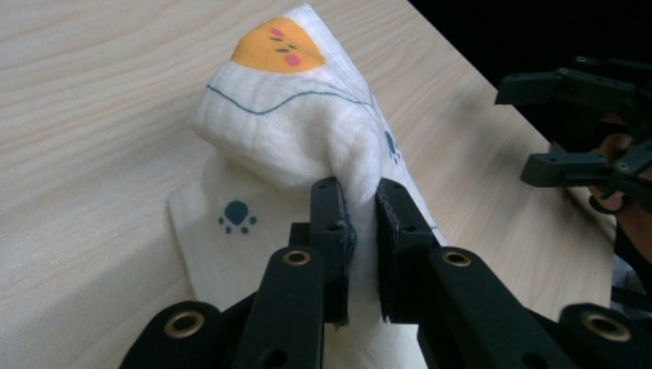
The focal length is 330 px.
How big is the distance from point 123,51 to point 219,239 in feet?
0.395

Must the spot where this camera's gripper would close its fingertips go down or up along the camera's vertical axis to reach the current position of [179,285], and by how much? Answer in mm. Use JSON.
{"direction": "down", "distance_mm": 35}

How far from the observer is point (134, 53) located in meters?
0.183

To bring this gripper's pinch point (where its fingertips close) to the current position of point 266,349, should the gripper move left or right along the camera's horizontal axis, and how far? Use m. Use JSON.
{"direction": "left", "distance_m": 0.018}

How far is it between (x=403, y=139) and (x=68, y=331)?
21.6 cm

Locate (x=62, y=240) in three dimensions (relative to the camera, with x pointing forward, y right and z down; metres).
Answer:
(0.129, -0.103, 0.022)

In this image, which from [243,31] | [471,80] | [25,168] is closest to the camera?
[25,168]

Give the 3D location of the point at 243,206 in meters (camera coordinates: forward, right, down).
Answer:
(0.140, -0.035, 0.009)

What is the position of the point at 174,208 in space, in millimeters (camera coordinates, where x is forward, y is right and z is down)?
(152, -69, 11)

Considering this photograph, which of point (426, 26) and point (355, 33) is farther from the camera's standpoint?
point (426, 26)

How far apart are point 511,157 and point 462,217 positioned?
0.109 m

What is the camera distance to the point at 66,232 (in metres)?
0.131

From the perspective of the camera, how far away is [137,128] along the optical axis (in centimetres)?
16.4

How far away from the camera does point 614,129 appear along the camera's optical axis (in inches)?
9.80

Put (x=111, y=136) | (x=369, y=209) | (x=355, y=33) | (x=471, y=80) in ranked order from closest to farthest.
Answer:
(x=369, y=209) < (x=111, y=136) < (x=355, y=33) < (x=471, y=80)

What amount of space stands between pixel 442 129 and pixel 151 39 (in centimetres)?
21.7

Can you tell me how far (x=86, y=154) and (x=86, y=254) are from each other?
4.6 cm

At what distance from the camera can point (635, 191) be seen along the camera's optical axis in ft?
0.628

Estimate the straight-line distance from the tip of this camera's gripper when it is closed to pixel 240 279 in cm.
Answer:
6.1

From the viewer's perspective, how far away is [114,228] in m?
0.139

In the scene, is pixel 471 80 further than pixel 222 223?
Yes

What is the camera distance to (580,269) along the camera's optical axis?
266mm

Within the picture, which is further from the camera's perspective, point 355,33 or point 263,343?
point 355,33

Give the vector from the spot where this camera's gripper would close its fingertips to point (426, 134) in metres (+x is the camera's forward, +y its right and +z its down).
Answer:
(0.149, 0.070, -0.047)

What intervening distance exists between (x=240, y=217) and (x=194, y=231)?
0.075ft

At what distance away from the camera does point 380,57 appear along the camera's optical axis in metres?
0.286

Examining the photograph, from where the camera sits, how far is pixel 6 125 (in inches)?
5.49
